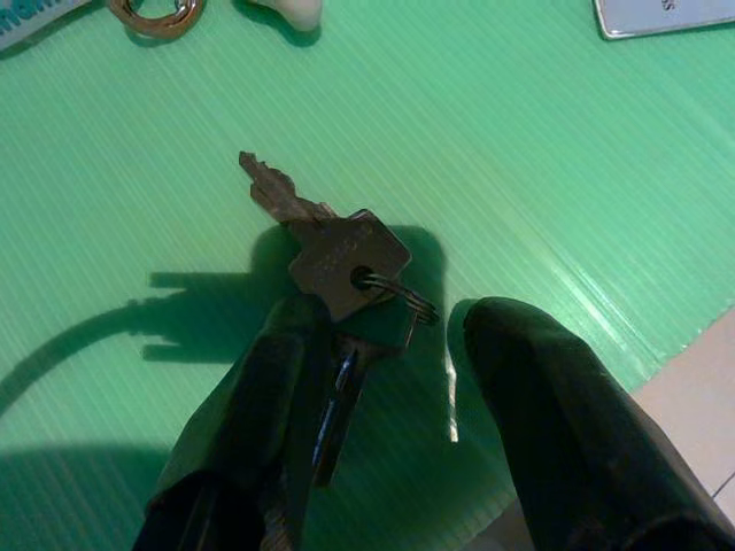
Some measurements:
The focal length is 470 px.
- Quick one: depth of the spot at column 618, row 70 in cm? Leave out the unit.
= 13.4
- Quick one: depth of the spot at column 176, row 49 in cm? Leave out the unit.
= 13.7
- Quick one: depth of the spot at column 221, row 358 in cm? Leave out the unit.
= 12.0
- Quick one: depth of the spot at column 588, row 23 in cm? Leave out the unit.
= 13.7
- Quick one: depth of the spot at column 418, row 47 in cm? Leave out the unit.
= 13.6
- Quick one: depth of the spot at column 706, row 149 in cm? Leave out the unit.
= 12.9
